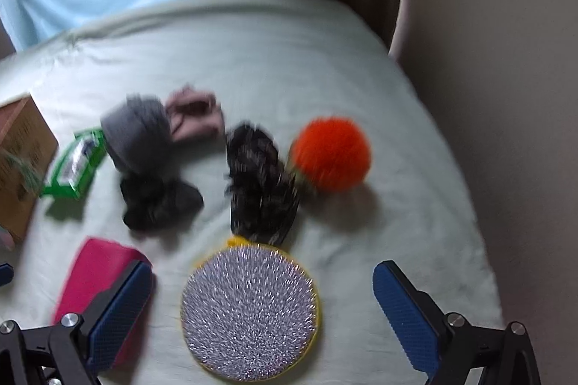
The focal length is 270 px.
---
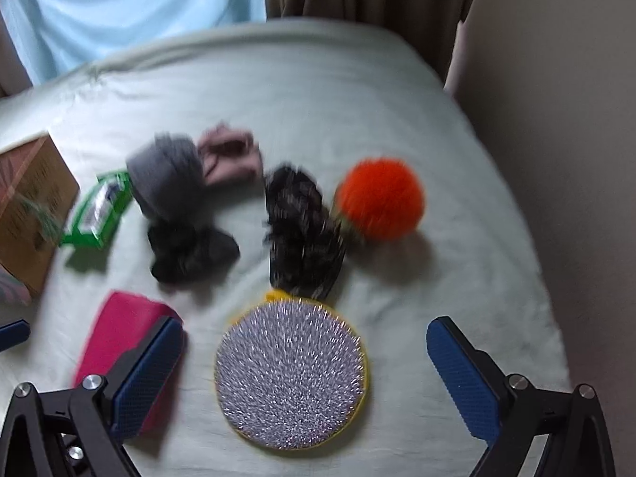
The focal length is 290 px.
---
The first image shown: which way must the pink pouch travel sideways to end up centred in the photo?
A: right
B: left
A
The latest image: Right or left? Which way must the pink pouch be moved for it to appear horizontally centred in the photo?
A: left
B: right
B
